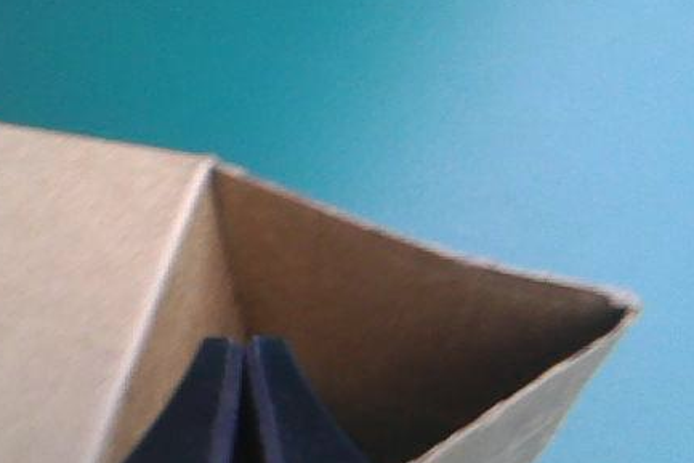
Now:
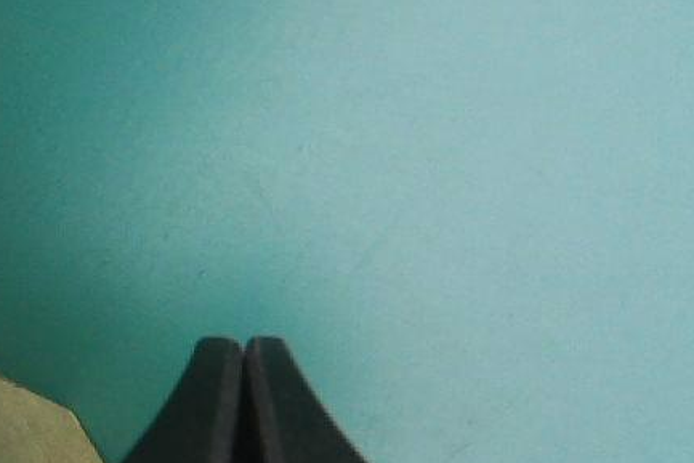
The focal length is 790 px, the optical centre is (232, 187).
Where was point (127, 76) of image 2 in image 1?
[311, 179]
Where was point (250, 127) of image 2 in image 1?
[406, 220]
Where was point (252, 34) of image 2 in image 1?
[407, 154]
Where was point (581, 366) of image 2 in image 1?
[691, 424]
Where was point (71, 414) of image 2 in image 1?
hidden
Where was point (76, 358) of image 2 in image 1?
hidden
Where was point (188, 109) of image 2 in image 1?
[357, 205]
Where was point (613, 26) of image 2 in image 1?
out of view
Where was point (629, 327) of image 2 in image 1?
out of view
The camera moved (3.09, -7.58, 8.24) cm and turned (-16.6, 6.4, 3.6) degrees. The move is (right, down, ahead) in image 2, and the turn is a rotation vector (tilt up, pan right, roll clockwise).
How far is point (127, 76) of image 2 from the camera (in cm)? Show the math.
In image 1: (311, 179)
Lens distortion: small
With the camera's turn undone = (311, 179) rotated by (16.6, -6.4, -3.6) degrees = (215, -59)
Parallax in y = -59 - 76 = -135 px
Pixels from centre = -59 - 187 = -246 px
Depth = (focal length · move down - pixels from centre · move ahead) / parallax = (790 · (-7.58) - (-246) · 8.24) / (-135) = (-5988.2 - (-2027.04)) / (-135) = -3961.16 / (-135) = 29.3 cm
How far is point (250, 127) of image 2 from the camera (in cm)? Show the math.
In image 1: (406, 220)
Lens distortion: small
With the camera's turn undone = (406, 220) rotated by (16.6, -6.4, -3.6) degrees = (313, -20)
Parallax in y = -20 - 127 = -147 px
Pixels from centre = -20 - 187 = -207 px
Depth = (focal length · move down - pixels from centre · move ahead) / parallax = (790 · (-7.58) - (-207) · 8.24) / (-147) = (-5988.2 - (-1705.68)) / (-147) = -4282.52 / (-147) = 29.1 cm
